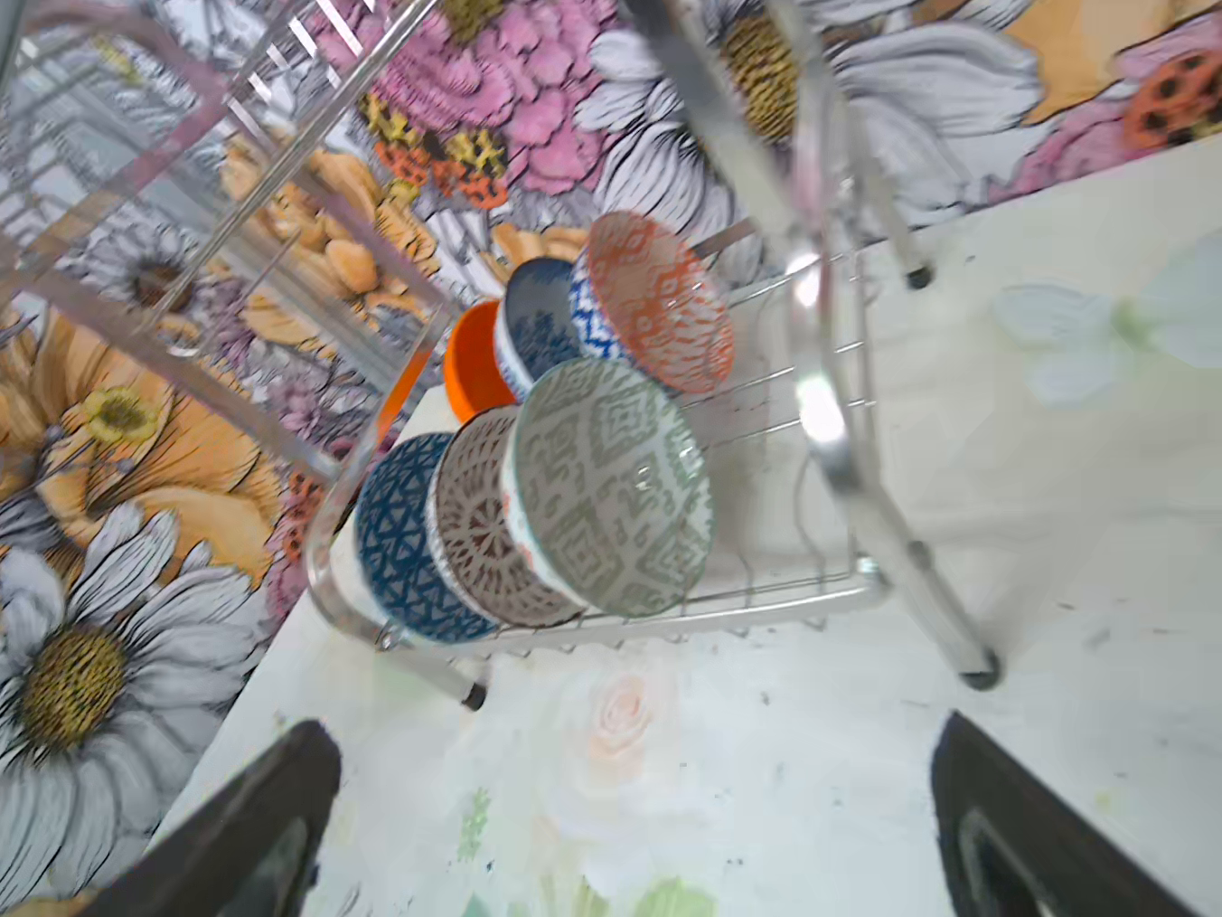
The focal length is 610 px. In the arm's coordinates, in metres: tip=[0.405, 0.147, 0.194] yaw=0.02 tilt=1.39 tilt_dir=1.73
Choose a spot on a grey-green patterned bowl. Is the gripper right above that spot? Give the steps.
Grey-green patterned bowl: pixel (607, 500)
Spot straight below the gripper: below the picture
Error right in the picture ≈ -0.093 m
Error up in the picture ≈ 0.176 m
Picture right, in the arm's axes = (cos(yaw), sin(yaw)) = (cos(0.02), sin(0.02)) = (1.000, 0.020)
Picture up, in the arm's axes = (-sin(yaw), cos(yaw)) = (-0.020, 1.000)
Move = error right × picture right + error up × picture up = -0.093 × (1.000, 0.020) + 0.176 × (-0.020, 1.000) = (-0.097, 0.174) m
Target = tip + move = (0.405, 0.147) + (-0.097, 0.174) = (0.308, 0.321) m
Distance to move = √((-0.097)² + 0.174²) = 0.199 m
Lined up (within 0.02 m)? 0.199 ≥ 0.02, so no
